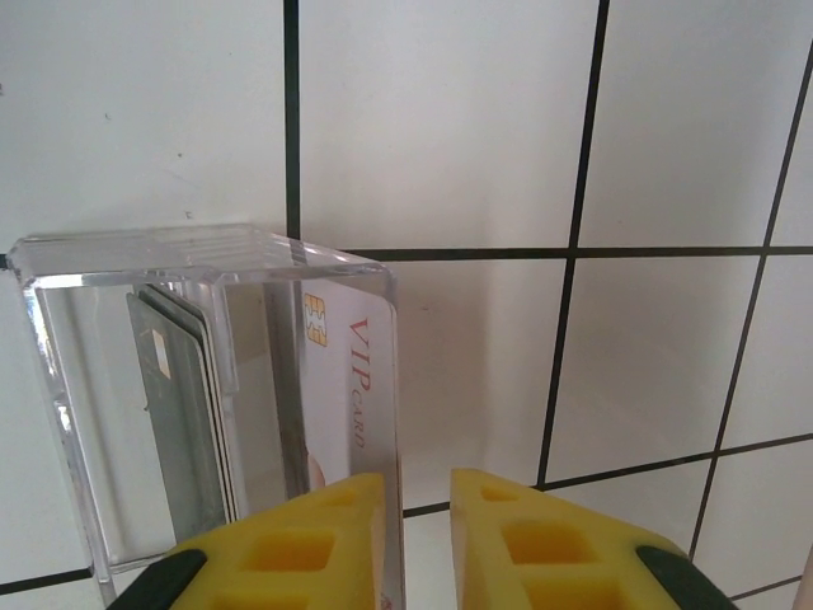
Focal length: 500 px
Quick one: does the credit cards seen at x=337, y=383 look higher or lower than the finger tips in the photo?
higher
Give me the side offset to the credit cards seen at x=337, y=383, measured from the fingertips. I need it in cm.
1.8 centimetres left
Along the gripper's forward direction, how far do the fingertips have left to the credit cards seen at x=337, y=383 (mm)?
25 millimetres
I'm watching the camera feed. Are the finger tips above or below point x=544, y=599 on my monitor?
above
